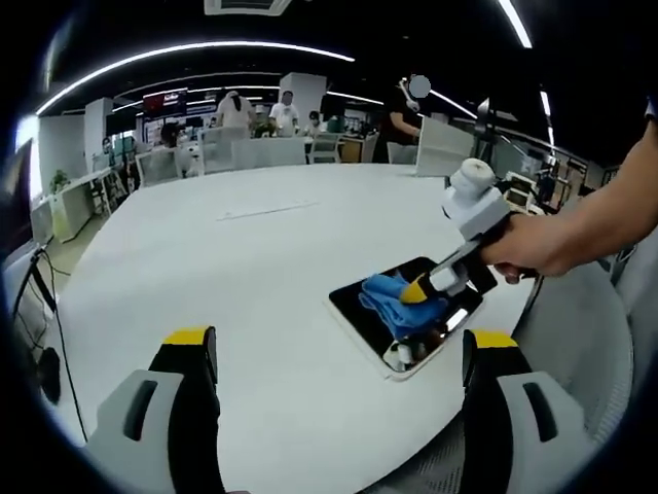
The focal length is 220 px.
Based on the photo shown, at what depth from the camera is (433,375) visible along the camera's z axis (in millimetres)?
211

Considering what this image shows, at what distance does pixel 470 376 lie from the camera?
2.75 inches

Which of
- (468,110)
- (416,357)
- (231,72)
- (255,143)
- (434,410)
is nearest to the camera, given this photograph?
(434,410)

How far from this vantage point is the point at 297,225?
52.9cm

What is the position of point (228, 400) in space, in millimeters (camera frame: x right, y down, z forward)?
(-116, 168, 167)

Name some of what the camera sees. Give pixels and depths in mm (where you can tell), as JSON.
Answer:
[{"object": "round white table", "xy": [257, 268], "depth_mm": 372}, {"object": "mirror", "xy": [361, 319]}, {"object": "blue cleaning cloth", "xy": [396, 301], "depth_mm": 284}]

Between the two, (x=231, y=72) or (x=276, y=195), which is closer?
(x=276, y=195)

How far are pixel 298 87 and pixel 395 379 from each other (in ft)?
18.707

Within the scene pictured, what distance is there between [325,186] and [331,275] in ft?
1.849

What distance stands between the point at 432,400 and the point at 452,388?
0.110 ft

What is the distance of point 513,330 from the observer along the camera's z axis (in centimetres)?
25.6

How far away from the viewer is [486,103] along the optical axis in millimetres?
1373

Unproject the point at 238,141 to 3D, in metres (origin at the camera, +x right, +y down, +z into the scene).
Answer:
(-0.554, -0.574, 1.034)

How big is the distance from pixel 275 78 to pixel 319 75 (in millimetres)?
1123

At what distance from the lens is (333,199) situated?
0.730 metres

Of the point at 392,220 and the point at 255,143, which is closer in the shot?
the point at 392,220

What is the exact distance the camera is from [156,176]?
1.409 metres

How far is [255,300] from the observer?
0.306 meters
